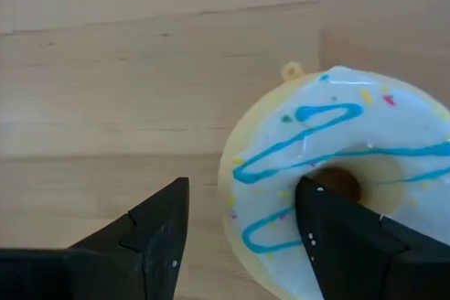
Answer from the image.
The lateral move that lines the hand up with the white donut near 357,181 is 47 millimetres right.
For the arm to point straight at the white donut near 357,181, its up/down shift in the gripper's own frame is 2 millimetres up.
